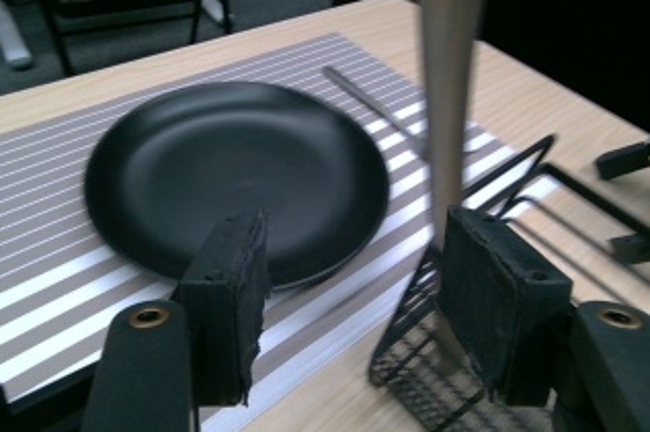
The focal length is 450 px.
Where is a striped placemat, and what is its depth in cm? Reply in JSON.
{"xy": [11, 287], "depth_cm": 26.5}
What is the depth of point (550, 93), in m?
0.471
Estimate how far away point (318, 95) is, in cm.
42.7
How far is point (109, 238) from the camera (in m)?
0.265
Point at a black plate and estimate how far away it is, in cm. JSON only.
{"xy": [228, 148], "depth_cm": 35.1}
